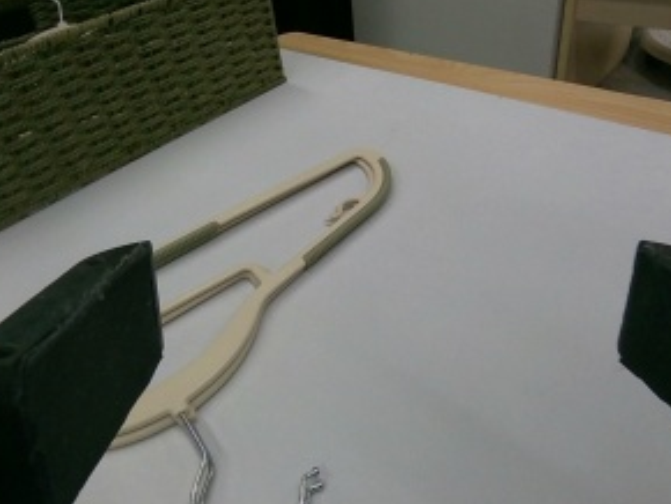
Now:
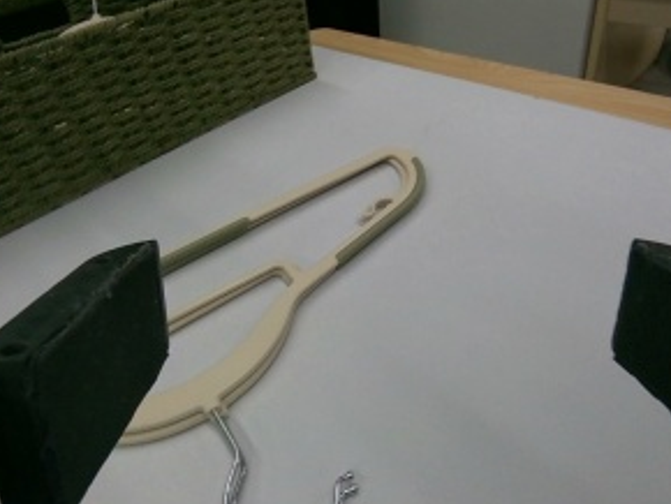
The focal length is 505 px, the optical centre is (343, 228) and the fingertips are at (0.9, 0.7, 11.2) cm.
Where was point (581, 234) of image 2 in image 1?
[549, 231]
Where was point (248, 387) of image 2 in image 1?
[216, 389]
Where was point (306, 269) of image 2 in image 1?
[274, 271]
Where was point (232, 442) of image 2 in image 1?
[200, 444]
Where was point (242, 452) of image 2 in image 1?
[210, 454]
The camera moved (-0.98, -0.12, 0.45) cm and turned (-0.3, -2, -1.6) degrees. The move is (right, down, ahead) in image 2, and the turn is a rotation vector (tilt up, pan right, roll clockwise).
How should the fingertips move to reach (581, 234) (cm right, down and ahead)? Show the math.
Match in image 1: (549, 231)
Lens distortion: small, but the point shifts too little to triangulate reliably
Depth by eye: about 30.2 cm
Right of the camera = (x - centre x) * depth / focal length = (581 - 343) * 30.2 / 505 = 14.2 cm
Down from the camera = (y - centre y) * depth / focal length = (234 - 228) * 30.2 / 505 = 0.4 cm
Offset = (right, down, depth) - fingertips = (14.2, 0.4, 30.2) - (0.9, 0.7, 11.2) = (13.3, -0.3, 19.0) cm
If I closed now, would that point be between the fingertips? no
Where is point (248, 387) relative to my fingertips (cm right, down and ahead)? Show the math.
Match in image 1: (216, 389)
Lens distortion: small
Corrected for the turn = (216, 389) rotated by (0.3, 2, 1.6) degrees = (230, 381)
Parallax in x = 230 - 248 = -18 px
Pixels from centre = 230 - 343 = -113 px
Depth = (focal length * move right - pixels from centre * move ahead) / parallax = (505 * (-0.98) - (-113) * 0.45) / (-18) = (-494.9 - (-50.85)) / (-18) = -444.05 / (-18) = 24.7 cm
Right of the camera = (x - centre x) * depth / focal length = (248 - 343) * 24.7 / 505 = -4.6 cm
Down from the camera = (y - centre y) * depth / focal length = (387 - 228) * 24.7 / 505 = 7.8 cm
Offset = (right, down, depth) - fingertips = (-4.6, 7.8, 24.7) - (0.9, 0.7, 11.2) = (-5.5, 7.1, 13.5) cm
If I closed now, would that point be between the fingertips? no
